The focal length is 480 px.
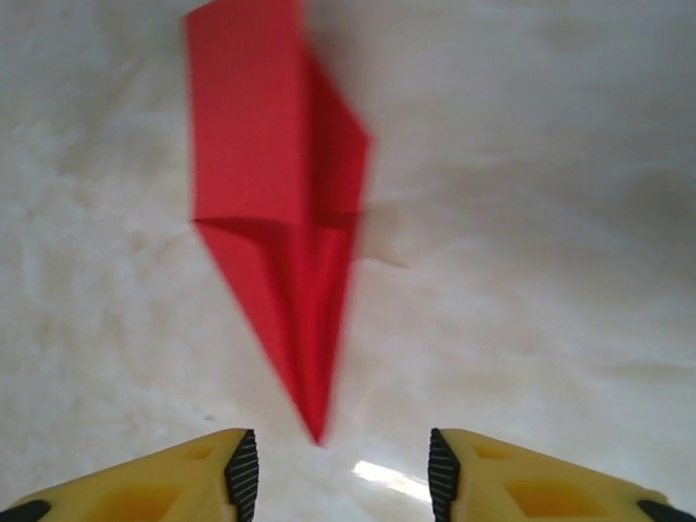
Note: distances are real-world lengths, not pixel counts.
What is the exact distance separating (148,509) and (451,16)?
0.189 meters

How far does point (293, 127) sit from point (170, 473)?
5.58 inches

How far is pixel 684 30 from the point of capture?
0.488 feet

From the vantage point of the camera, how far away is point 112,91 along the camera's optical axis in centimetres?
28.9

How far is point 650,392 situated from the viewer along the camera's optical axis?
151mm

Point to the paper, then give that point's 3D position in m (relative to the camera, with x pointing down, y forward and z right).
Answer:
(264, 160), at (-0.043, 0.201, -0.036)

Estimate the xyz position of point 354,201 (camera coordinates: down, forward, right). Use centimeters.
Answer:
(-2.5, 20.3, 0.3)

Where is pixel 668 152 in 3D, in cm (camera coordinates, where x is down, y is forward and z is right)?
(-3.4, 15.0, 10.1)

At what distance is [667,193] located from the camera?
15.0cm

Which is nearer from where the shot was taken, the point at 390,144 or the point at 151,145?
the point at 390,144

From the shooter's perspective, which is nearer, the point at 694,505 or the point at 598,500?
the point at 598,500

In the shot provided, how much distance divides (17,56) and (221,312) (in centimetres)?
27.3

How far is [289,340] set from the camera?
0.198m

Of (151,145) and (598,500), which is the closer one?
(598,500)

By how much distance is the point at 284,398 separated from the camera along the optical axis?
222mm

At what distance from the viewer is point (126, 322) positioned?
0.920 feet

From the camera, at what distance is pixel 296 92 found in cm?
18.0

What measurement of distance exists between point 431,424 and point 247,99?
155 millimetres
